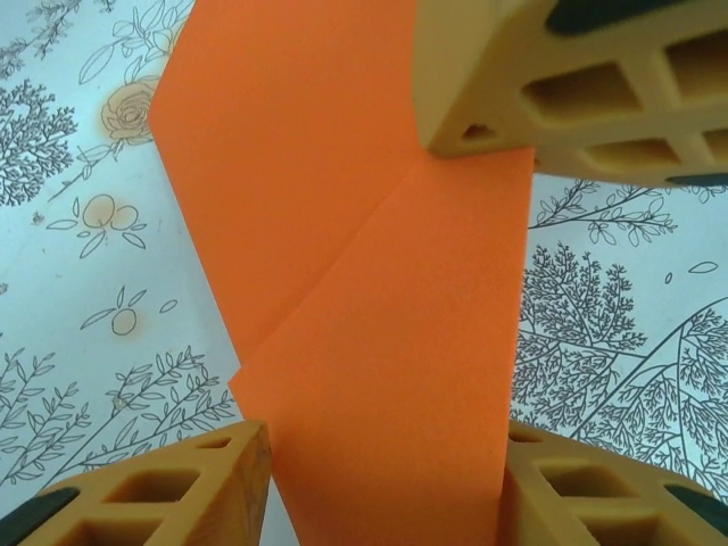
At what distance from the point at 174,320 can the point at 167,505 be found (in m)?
0.087

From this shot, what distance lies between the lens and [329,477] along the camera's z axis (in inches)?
3.61

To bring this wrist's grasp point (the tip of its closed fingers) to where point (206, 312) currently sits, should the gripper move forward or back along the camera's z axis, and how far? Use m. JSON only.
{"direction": "forward", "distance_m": 0.046}

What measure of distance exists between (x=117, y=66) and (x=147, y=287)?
9.5 centimetres

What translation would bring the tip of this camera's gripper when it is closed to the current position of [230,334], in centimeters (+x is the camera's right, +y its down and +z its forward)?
(-4.1, -1.6, 4.2)

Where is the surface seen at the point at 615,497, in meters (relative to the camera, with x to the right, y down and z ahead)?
(0.035, 0.031, 0.061)

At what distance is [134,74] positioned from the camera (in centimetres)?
17.2

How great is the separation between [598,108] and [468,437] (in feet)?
0.170

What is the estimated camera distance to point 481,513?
0.240ft

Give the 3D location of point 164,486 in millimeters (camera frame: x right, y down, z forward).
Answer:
(-32, 35, 73)

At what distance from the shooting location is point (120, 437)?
0.424 ft

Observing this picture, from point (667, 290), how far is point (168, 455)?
14.0 cm

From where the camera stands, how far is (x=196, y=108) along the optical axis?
14.2 centimetres

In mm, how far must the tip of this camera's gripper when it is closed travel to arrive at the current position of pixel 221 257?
73

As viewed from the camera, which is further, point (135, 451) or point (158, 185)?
point (158, 185)

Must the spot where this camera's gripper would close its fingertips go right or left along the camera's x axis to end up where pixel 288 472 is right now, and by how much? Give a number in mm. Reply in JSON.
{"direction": "left", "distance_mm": 18}

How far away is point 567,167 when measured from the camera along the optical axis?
6.3 cm

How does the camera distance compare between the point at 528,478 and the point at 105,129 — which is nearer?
the point at 528,478

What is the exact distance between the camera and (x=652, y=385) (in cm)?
12.5

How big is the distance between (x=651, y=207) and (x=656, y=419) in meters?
0.065

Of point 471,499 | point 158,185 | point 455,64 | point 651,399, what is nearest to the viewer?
point 455,64

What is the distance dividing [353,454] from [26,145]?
167 mm

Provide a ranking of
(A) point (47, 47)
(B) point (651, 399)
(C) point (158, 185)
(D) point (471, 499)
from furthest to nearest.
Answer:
(A) point (47, 47) > (C) point (158, 185) > (B) point (651, 399) > (D) point (471, 499)

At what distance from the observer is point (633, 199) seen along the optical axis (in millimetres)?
143

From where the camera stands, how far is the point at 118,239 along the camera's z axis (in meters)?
0.150

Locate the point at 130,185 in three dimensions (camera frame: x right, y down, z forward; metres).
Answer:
(-0.080, -0.031, 0.156)

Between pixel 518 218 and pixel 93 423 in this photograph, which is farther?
pixel 93 423
